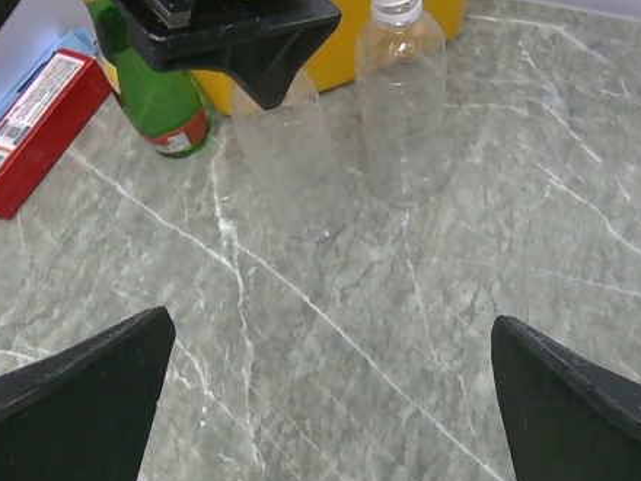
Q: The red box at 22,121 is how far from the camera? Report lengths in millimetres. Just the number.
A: 572
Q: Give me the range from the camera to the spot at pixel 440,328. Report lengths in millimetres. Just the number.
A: 443
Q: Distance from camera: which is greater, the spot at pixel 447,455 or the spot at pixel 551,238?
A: spot at pixel 551,238
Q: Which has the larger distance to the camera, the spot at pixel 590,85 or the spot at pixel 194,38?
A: spot at pixel 590,85
